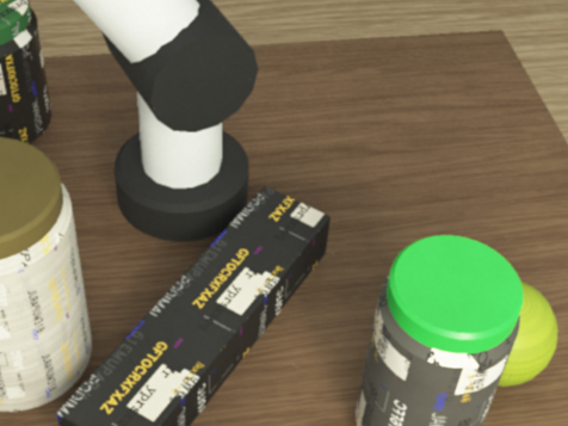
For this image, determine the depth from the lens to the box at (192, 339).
52cm
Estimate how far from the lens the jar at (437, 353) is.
43cm
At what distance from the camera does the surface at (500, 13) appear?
216cm
